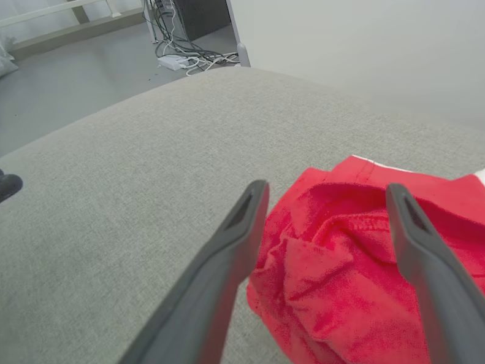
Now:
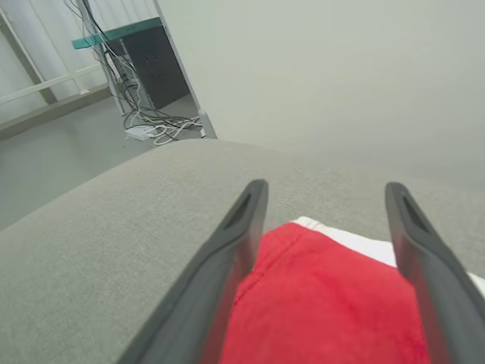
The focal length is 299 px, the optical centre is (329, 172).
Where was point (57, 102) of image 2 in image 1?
[90, 22]
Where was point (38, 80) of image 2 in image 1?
out of view
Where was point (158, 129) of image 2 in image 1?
[190, 60]
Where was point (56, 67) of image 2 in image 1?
out of view
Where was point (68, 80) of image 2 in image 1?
[101, 1]
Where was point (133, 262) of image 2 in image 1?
[209, 161]
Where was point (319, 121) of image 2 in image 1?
[363, 69]
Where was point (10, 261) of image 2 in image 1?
[85, 150]
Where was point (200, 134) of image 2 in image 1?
[232, 71]
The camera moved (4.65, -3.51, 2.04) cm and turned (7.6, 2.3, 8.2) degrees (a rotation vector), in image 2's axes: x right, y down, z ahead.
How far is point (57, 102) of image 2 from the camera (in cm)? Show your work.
Match in image 1: (90, 22)
Lens distortion: too large to triangulate
Depth by eye ~ 221.5 cm
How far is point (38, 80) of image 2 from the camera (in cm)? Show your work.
Match in image 1: out of view, so can't triangulate
Depth by eye ~ 211.1 cm
